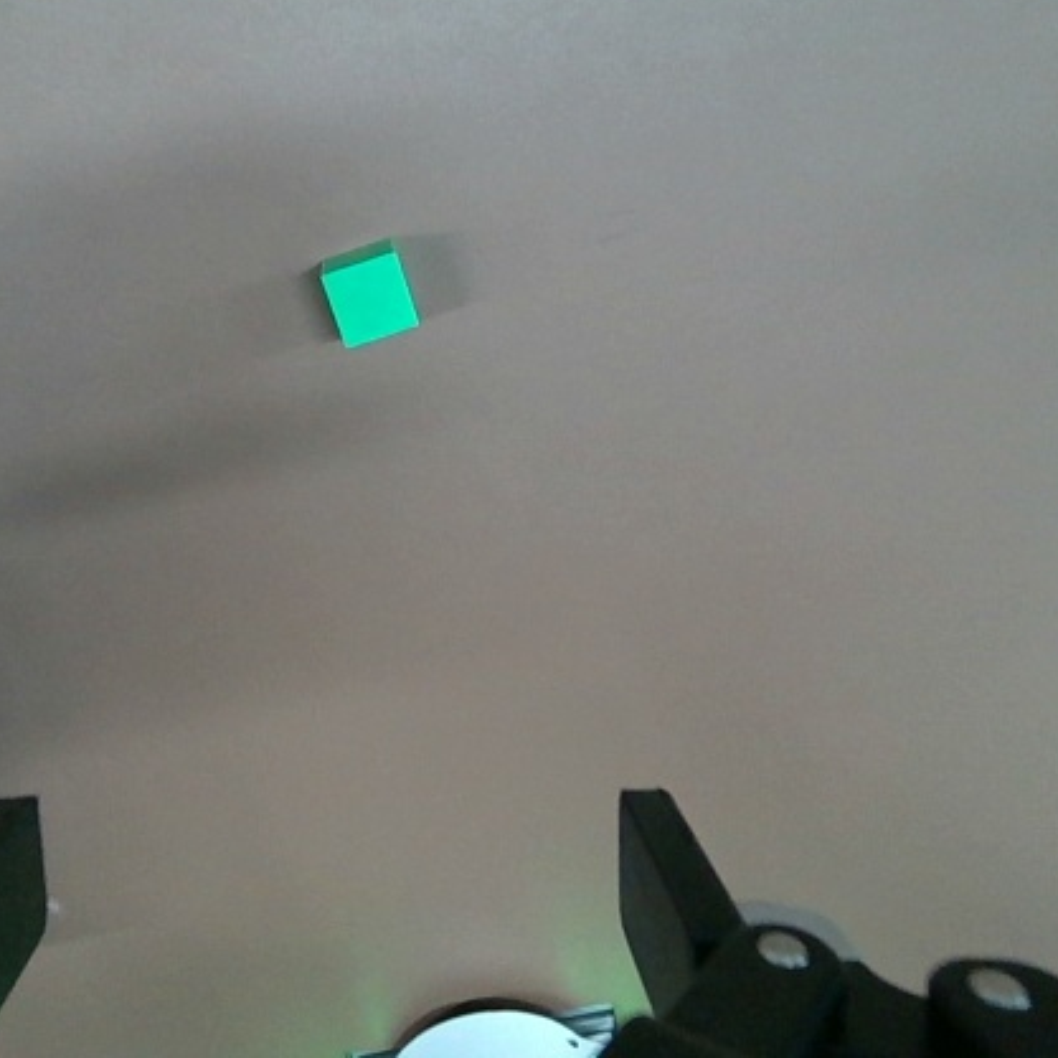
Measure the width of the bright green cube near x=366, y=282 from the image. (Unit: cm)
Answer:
4 centimetres.
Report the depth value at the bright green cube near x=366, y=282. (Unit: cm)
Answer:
43 centimetres.
